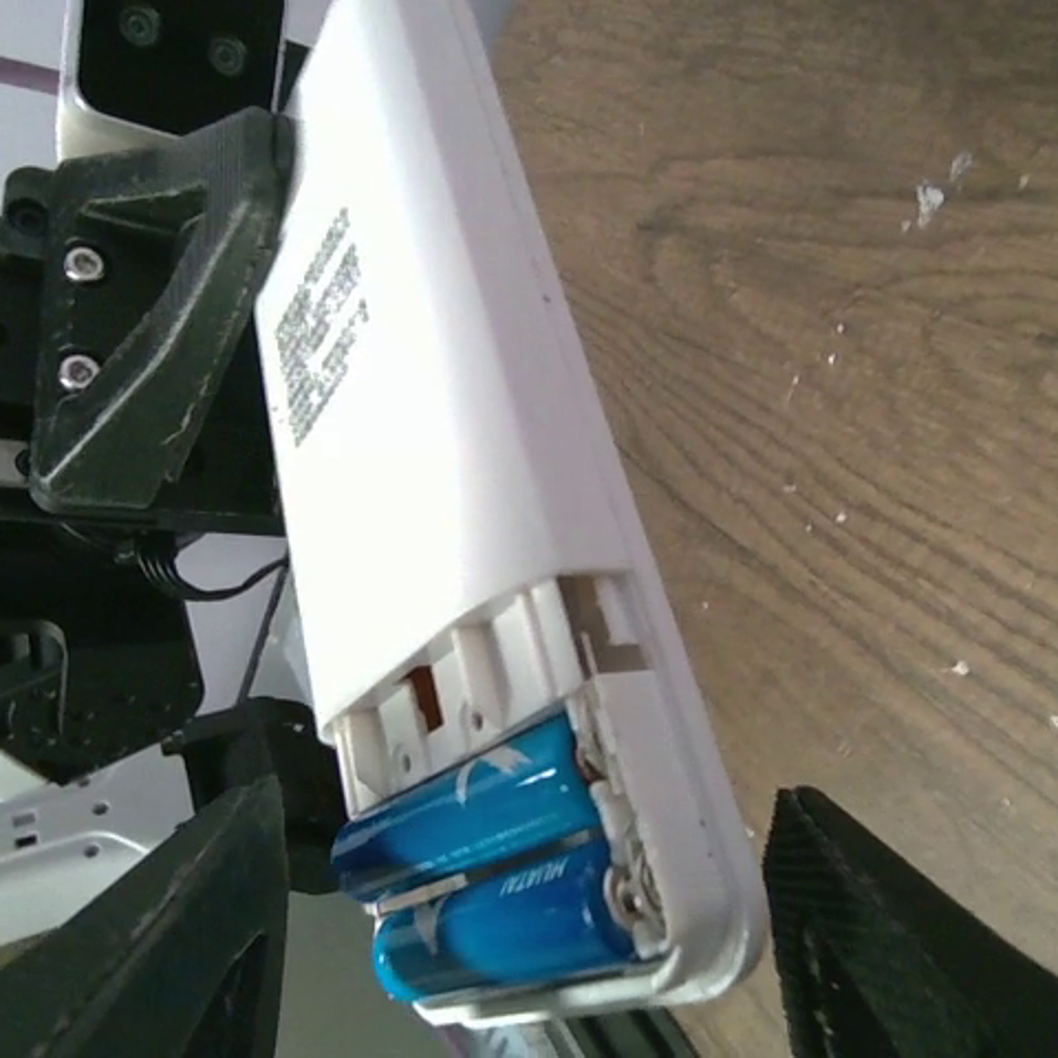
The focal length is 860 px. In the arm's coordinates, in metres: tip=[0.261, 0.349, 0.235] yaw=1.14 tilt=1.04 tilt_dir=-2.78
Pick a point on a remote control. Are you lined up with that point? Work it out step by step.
Remote control: at (430, 419)
Going straight down, the gripper lands at: (561, 839)
Offset right in the image ≈ 0.005 m (as if seen from straight overhead; perspective puts the point's pixel left of the landing spot)
Offset up in the image ≈ 0.043 m
Image right, in the arm's axes = (cos(yaw), sin(yaw)) = (cos(1.14), sin(1.14)) = (0.418, 0.909)
Image up, in the arm's axes = (-sin(yaw), cos(yaw)) = (-0.909, 0.418)
Move = offset right * image right + offset up * image up = 0.005 * (0.418, 0.909) + 0.043 * (-0.909, 0.418) = (-0.037, 0.023) m
Target = tip + move = (0.261, 0.349) + (-0.037, 0.023) = (0.224, 0.372) m
Distance to move = sqrt((-0.037)^2 + 0.023^2) = 0.044 m
Lined up (within 0.02 m)? 0.044 >= 0.02, so no
